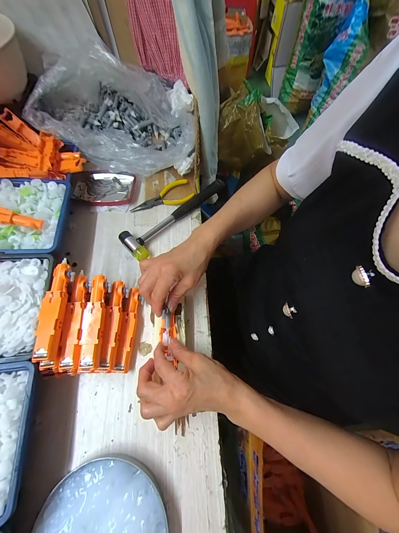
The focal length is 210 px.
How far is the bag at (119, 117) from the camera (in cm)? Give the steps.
Edge pixels: (35, 84), (192, 164)
Real size parallel to the image plane ≈ 34.9 cm
Apparent size = √((192 - 35)² + (164 - 84)²) = 176 px
Depth = focal length · real size / apparent size = 210 · 34.9 / 176 = 41.6 cm
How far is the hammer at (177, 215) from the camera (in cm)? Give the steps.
Edge pixels: (122, 244), (225, 187)
Real size parallel to the image plane ≈ 22.5 cm
Apparent size = √((225 - 122)² + (244 - 187)²) = 118 px
Depth = focal length · real size / apparent size = 210 · 22.5 / 118 = 40.0 cm
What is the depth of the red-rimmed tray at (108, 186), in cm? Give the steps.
Edge pixels: (73, 186), (134, 190)
Real size parallel to the image plane ≈ 12.4 cm
Apparent size = √((134 - 73)² + (190 - 186)²) = 61 px
Depth = focal length · real size / apparent size = 210 · 12.4 / 61 = 42.7 cm
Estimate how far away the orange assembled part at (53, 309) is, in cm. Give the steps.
Edge pixels: (63, 261), (40, 370)
Real size parallel to the image plane ≈ 14.3 cm
Apparent size = √((63 - 40)² + (370 - 261)²) = 111 px
Depth = focal length · real size / apparent size = 210 · 14.3 / 111 = 27.1 cm
